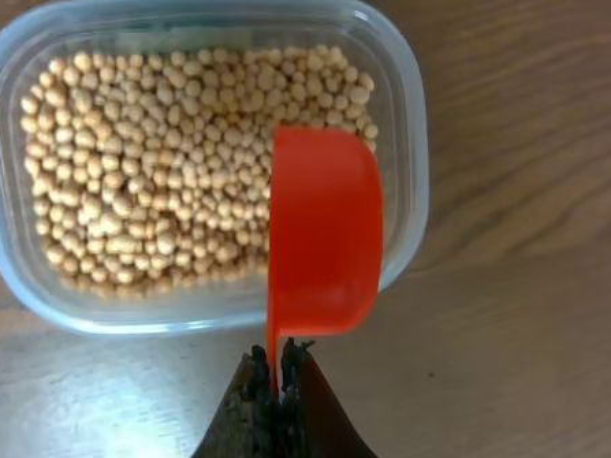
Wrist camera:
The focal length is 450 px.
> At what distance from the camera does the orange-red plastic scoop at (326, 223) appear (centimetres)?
9.8 cm
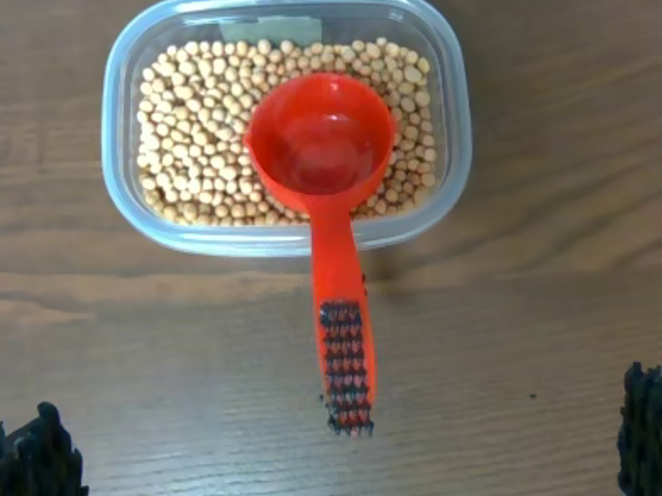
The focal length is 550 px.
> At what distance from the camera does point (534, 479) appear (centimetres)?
28.4 cm
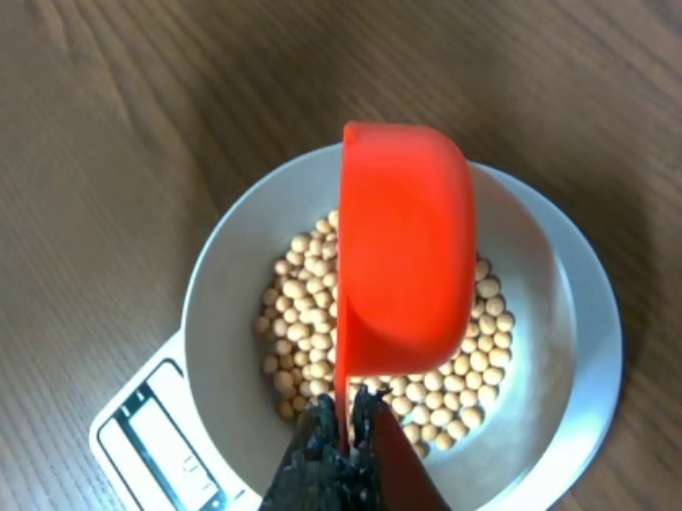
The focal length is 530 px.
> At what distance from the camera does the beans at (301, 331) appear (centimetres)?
19.7 cm
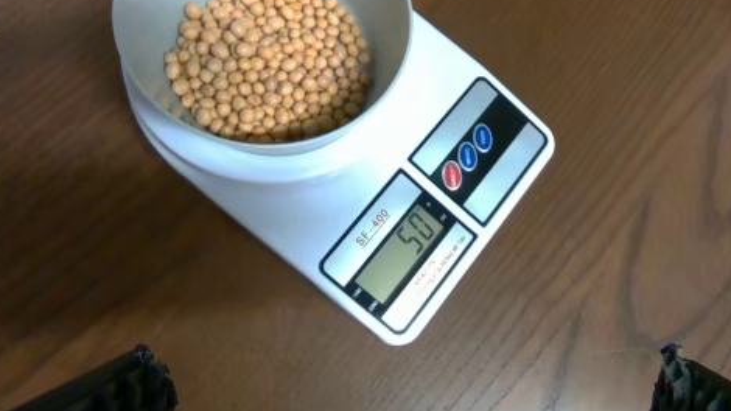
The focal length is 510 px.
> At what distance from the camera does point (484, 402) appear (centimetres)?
26.3 cm
